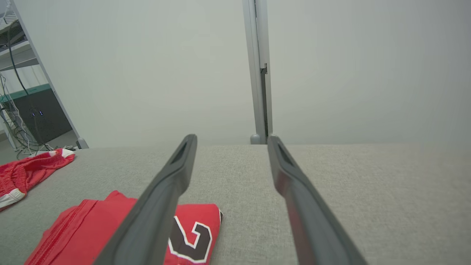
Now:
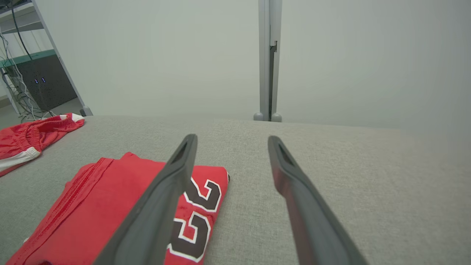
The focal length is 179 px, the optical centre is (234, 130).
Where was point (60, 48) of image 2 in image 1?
[54, 83]
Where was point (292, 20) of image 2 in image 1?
[279, 43]
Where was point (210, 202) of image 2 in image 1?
[199, 251]
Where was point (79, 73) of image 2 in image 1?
[74, 105]
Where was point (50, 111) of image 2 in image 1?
[45, 144]
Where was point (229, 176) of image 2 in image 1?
[221, 214]
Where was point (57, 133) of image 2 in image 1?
[45, 171]
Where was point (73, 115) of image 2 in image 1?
[63, 150]
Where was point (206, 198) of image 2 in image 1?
[193, 246]
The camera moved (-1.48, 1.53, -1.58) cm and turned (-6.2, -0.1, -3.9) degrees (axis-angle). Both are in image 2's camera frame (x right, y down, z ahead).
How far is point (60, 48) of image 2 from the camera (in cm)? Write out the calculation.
In image 1: (54, 83)
Lens distortion: too large to triangulate
Depth by eye ≈ 81.6 cm
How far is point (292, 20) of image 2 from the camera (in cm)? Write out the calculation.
In image 1: (279, 43)
Lens distortion: small
Without the rotation = (279, 43) rotated by (6.2, 0.1, 3.9) degrees = (289, 21)
Parallax in x = 289 − 292 = -3 px, too small to triangulate
Depth by eye ≈ 52.3 cm
